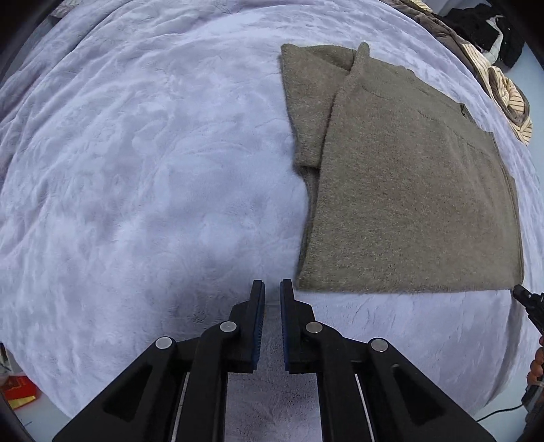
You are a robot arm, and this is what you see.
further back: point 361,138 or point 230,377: point 361,138
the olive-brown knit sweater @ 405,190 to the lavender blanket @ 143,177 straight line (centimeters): 22.1
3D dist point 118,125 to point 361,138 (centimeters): 22.9
